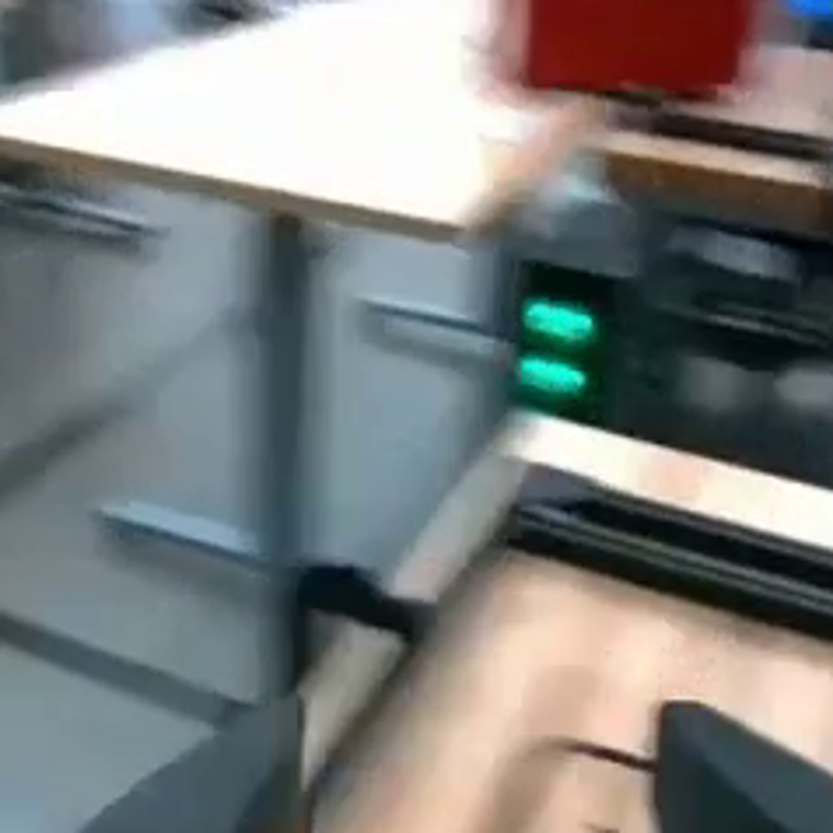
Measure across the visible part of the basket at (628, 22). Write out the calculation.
Real span ~ 39.7 cm
Edges: (505, 10), (754, 10)
Apparent span = 754 - 505 = 249 px
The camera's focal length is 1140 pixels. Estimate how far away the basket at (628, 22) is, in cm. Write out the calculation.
Depth = focal length * real span / apparent span = 1140 * 39.7 / 249 = 181.8 cm
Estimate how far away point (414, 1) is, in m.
2.566
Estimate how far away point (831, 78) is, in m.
1.878
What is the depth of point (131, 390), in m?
2.790
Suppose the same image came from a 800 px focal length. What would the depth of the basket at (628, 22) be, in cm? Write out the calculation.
Depth = focal length * real span / apparent span = 800 * 39.7 / 249 = 127.6 cm
